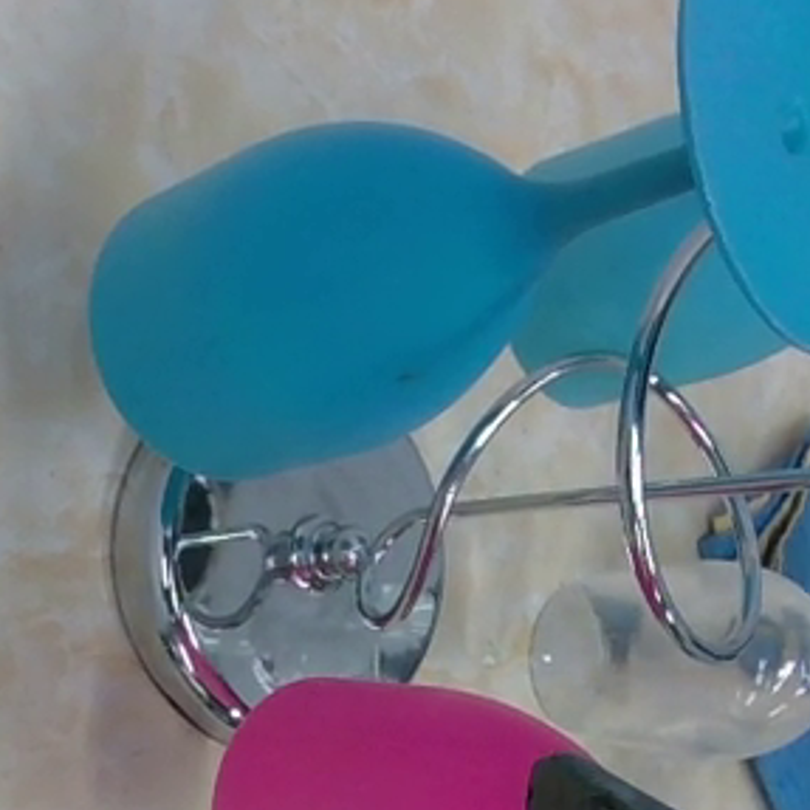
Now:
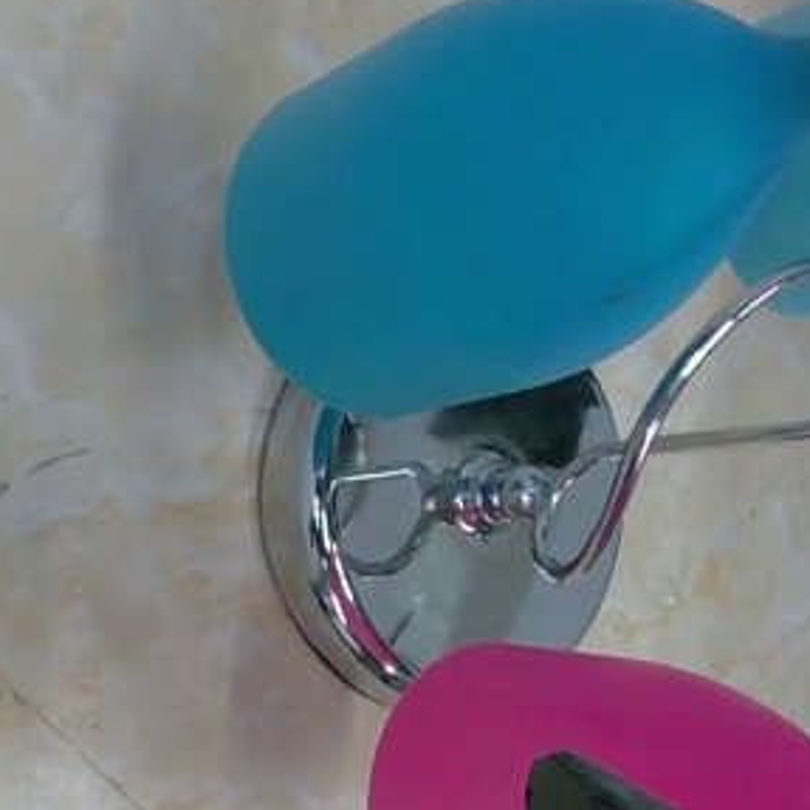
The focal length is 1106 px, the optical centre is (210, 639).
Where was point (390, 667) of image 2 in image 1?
[236, 711]
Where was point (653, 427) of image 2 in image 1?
[452, 492]
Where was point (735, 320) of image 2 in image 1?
[518, 400]
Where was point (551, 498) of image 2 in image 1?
[374, 555]
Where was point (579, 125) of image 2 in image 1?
[364, 240]
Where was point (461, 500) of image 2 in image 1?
[296, 559]
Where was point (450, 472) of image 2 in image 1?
[286, 533]
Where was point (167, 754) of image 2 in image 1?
[22, 792]
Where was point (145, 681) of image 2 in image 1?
[1, 723]
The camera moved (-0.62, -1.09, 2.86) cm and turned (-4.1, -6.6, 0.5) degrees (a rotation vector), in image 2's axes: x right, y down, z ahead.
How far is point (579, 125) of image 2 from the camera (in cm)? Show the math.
Same point in image 1: (364, 240)
Lens distortion: small
Corrected for the turn = (364, 240) rotated by (4.1, 6.6, -0.5) degrees = (499, 135)
Shift in x = 499 − 579 = -80 px
Pixels from centre = 499 − 210 = 289 px
Depth = (focal length × move right − pixels from centre × move ahead) / shift = (1106 × (-0.62) − 289 × 2.86) / (-80) = (-685.72 − 826.54) / (-80) = -1512.26 / (-80) = 18.9 cm
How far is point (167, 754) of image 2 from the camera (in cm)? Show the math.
Same point in image 1: (22, 792)
Lens distortion: small
Corrected for the turn = (22, 792) rotated by (4.1, 6.6, -0.5) degrees = (153, 712)
Shift in y = 712 − 754 = -42 px
Pixels from centre = 712 − 639 = 73 px
Depth = (focal length × move down − pixels from centre × move ahead) / shift = (1106 × (-1.09) − 73 × 2.86) / (-42) = (-1205.54 − 208.78) / (-42) = -1414.32 / (-42) = 33.7 cm
